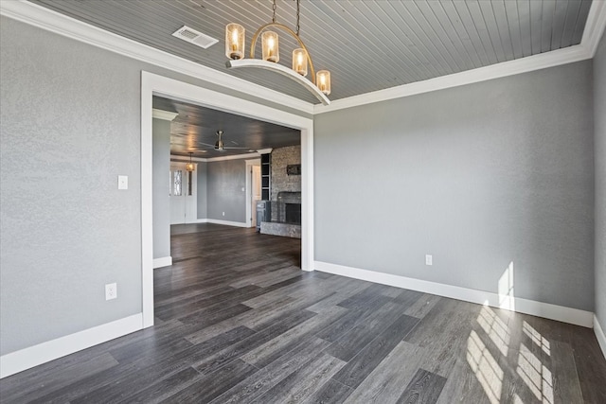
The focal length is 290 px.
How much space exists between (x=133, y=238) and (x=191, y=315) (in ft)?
3.20

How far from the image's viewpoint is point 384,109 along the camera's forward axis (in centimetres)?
393

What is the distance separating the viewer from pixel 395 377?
1981 millimetres

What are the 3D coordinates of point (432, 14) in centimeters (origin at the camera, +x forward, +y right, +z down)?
(222, 99, -143)

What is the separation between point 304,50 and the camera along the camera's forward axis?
1818 mm

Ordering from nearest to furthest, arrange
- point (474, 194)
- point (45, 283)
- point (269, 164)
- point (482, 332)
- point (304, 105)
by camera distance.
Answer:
point (45, 283) → point (482, 332) → point (474, 194) → point (304, 105) → point (269, 164)

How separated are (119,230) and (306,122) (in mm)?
2976

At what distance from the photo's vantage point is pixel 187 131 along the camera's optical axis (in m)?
6.39

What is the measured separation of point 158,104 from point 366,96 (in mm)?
3046

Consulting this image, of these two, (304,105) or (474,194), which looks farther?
(304,105)

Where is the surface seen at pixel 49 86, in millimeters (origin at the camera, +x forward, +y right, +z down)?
(2215, -1925, -878)

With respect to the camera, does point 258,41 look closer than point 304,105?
Yes

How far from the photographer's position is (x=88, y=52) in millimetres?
2402

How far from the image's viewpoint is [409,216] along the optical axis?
147 inches

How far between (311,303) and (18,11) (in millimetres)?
3482

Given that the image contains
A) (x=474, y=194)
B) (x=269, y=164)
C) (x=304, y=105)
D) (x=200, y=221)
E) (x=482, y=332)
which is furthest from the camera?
(x=200, y=221)

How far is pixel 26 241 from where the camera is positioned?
2137 millimetres

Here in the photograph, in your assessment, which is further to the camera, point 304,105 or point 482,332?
point 304,105

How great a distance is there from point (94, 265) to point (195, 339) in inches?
41.4

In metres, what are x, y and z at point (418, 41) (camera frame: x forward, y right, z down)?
(2.62, 1.03, -1.44)

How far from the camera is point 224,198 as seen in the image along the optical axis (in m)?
11.0

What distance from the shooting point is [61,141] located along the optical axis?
89.5 inches

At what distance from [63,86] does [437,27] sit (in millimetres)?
3033
